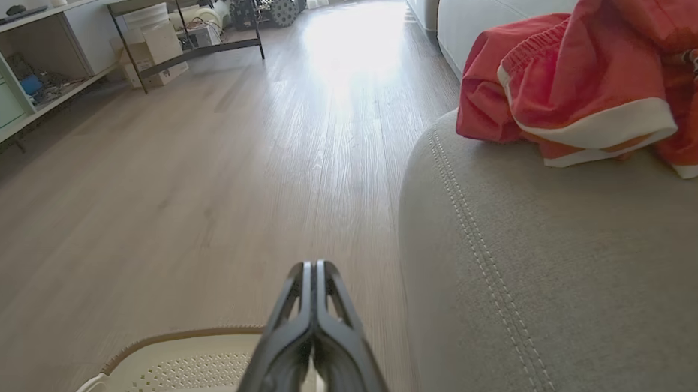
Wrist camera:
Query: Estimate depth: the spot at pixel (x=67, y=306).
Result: The camera is 77.4 centimeters from the spot at pixel (x=67, y=306).
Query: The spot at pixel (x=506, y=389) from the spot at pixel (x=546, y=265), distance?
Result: Estimated: 8.3 centimeters.
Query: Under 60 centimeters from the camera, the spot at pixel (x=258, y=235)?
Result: no
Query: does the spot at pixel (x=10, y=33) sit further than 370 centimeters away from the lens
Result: no
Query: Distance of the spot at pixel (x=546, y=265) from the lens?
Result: Looks like 25.5 centimeters.
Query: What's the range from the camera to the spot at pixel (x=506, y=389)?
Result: Looks like 22.5 centimeters.
